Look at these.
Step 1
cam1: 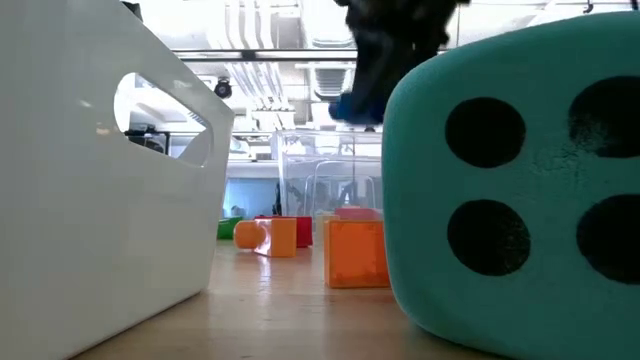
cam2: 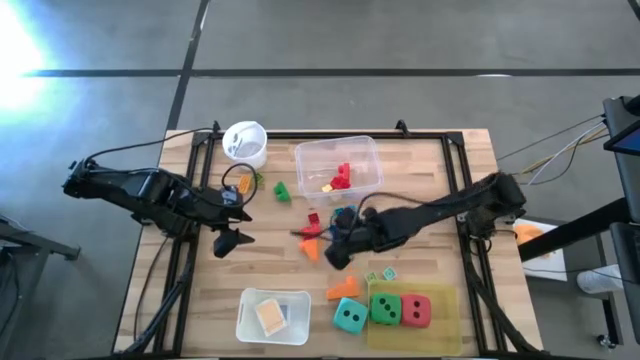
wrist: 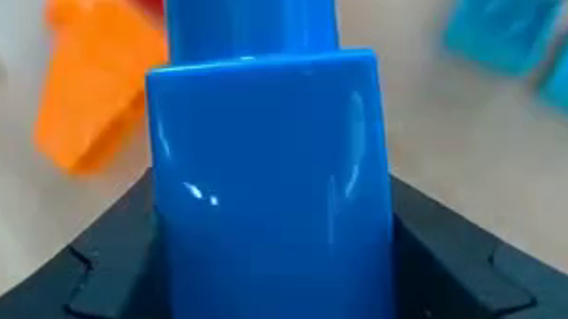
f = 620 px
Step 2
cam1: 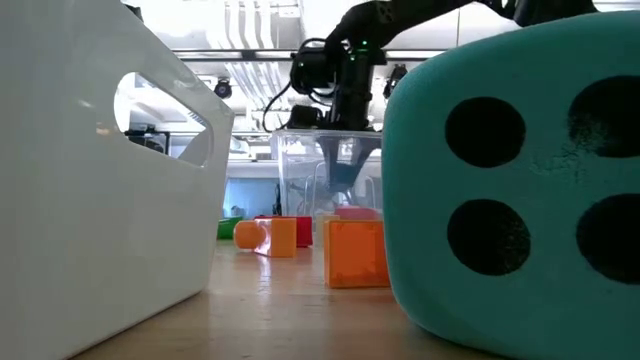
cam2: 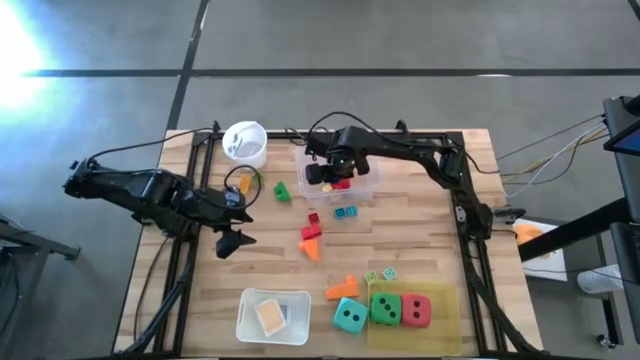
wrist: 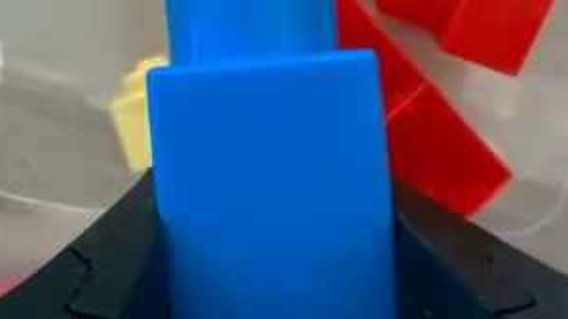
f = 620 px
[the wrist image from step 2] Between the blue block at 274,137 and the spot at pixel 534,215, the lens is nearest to the blue block at 274,137.
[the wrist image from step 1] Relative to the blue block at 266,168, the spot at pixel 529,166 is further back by 16 centimetres.
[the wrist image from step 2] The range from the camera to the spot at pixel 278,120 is 8 centimetres.
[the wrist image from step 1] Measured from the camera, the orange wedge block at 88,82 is 22 centimetres away.
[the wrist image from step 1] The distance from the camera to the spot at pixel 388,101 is 25 centimetres.
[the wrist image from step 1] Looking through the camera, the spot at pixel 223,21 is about 8 centimetres away.
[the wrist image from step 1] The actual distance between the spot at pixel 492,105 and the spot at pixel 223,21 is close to 19 centimetres.
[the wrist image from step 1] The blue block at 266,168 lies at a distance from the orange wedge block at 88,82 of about 16 centimetres.
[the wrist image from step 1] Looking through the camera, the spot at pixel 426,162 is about 25 centimetres away.
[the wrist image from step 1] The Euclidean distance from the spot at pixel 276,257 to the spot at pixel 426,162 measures 17 centimetres.
